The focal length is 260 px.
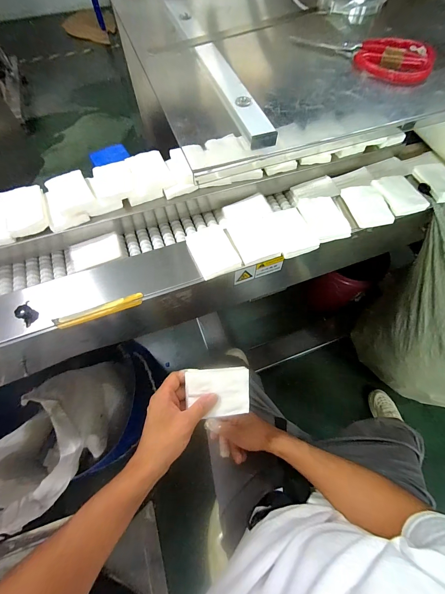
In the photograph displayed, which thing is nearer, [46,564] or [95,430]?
[46,564]

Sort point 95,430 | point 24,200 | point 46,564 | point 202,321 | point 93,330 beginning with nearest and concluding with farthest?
point 46,564
point 24,200
point 95,430
point 93,330
point 202,321

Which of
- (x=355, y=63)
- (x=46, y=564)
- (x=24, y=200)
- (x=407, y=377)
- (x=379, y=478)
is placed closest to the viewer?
(x=46, y=564)

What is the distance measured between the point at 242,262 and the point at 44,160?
220.7 cm

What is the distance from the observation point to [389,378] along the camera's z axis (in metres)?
1.07

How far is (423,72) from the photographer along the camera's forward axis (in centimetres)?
33.2

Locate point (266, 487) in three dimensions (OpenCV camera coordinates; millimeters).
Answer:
(87, 375, 516)

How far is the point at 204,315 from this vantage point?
1.29 meters

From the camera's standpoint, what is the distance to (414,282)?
723mm

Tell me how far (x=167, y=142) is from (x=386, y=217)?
0.50 m

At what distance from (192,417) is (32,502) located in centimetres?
58.8

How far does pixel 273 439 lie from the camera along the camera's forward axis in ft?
1.64

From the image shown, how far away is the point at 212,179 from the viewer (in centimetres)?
57.1

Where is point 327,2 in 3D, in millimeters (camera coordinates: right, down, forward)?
(179, -503, 449)

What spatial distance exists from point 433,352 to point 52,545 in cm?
101.9

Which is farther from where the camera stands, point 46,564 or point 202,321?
point 202,321

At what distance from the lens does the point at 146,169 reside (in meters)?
0.58

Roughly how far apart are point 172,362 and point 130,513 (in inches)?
41.87

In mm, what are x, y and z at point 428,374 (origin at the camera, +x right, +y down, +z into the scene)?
(717, 268, 915)

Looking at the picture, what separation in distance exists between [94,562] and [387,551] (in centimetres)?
30.6

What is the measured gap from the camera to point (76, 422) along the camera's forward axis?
639 millimetres

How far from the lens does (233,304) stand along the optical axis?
4.358 feet

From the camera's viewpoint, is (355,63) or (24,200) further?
(24,200)
